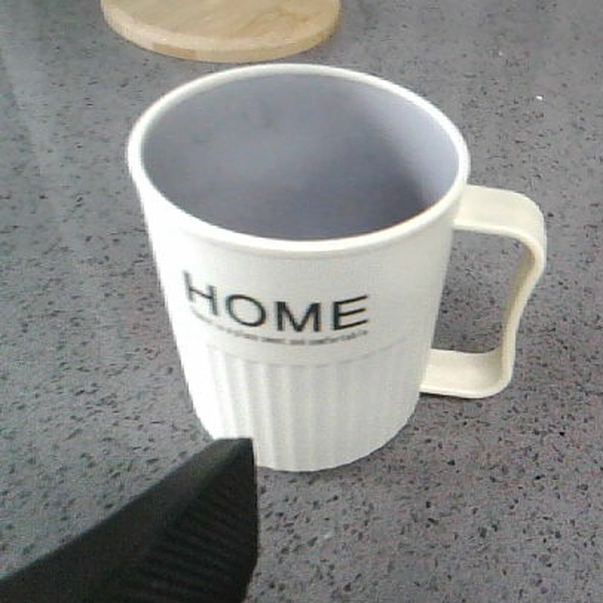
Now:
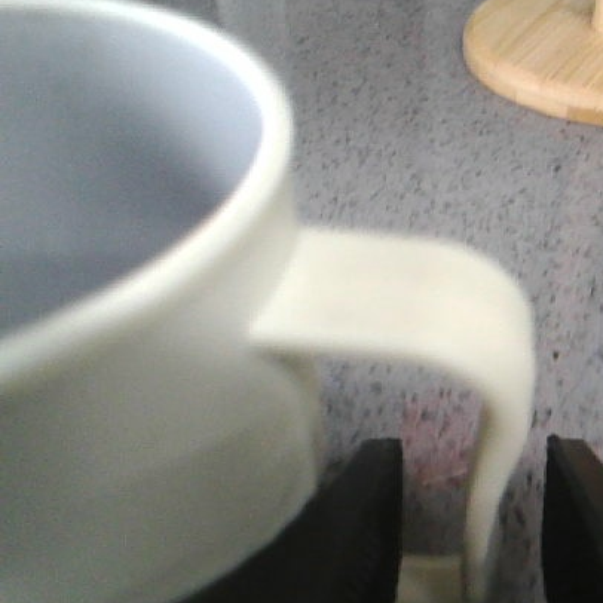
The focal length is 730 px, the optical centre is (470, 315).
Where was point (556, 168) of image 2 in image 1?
[123, 85]
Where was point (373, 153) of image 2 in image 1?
out of view
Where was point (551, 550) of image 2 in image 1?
on the gripper
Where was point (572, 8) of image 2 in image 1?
out of view
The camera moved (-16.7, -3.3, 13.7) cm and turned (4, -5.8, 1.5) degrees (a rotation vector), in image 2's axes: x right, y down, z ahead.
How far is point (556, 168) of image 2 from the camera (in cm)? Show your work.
Match in image 1: (123, 85)
Lens distortion: small
Without the rotation = (123, 85) rotated by (-4, 5.8, -1.5) degrees = (210, 156)
Shift in x = 210 - 556 = -346 px
Pixels from centre = 210 - 470 = -260 px
Depth = (focal length * move right - pixels from centre * move ahead) / shift = (730 * (-16.7) - (-260) * 13.7) / (-346) = (-12191 - (-3562)) / (-346) = -8629 / (-346) = 24.9 cm
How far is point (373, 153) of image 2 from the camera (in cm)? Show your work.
Match in image 1: out of view, so can't triangulate
Estimated depth ~ 25.3 cm
